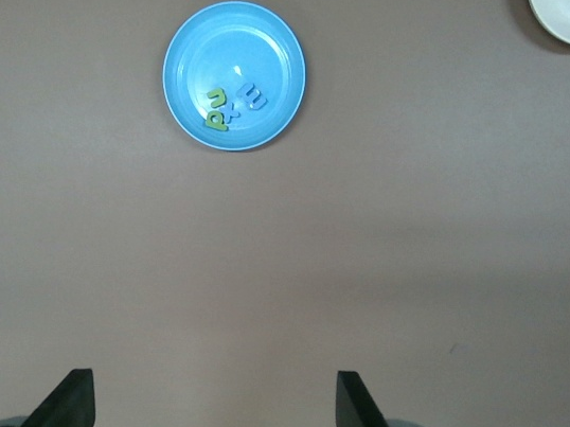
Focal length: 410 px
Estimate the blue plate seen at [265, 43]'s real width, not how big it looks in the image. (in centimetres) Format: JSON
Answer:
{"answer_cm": 19.8}
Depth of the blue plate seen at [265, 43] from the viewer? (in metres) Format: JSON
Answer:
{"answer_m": 0.573}
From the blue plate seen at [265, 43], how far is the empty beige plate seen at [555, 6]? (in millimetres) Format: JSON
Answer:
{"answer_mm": 384}
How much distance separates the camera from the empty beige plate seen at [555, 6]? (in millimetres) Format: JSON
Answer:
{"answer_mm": 540}
